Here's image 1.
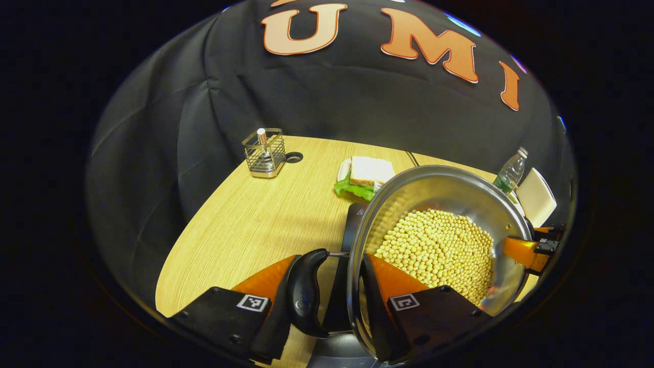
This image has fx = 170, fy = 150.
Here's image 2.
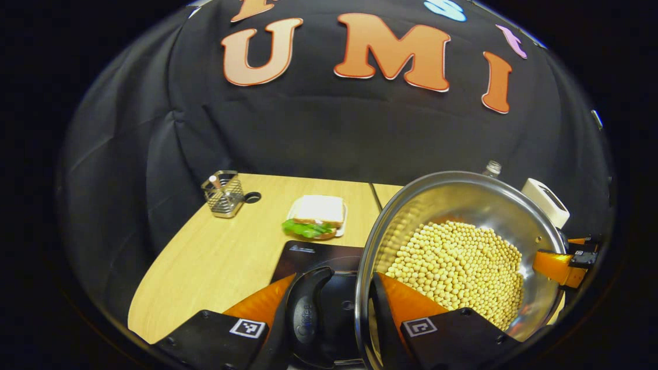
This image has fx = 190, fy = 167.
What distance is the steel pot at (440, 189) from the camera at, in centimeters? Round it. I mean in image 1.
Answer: 18 cm
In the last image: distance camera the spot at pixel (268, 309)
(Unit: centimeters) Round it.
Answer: 7 cm
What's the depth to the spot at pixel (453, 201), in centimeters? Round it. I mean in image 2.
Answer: 18 cm
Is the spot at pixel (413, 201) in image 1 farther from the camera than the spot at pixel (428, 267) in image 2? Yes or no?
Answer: yes
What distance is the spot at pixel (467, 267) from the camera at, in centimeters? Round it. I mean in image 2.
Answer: 13 cm
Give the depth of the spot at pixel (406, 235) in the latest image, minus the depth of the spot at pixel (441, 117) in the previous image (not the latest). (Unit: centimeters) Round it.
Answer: -24 cm
